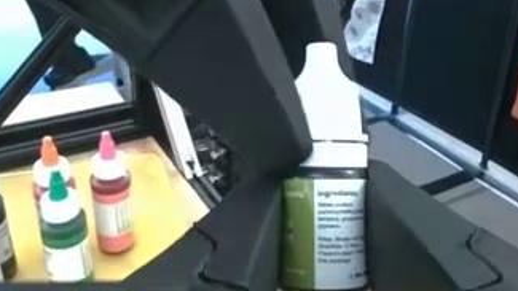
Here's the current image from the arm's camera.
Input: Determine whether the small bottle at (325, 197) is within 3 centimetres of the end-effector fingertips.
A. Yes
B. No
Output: A
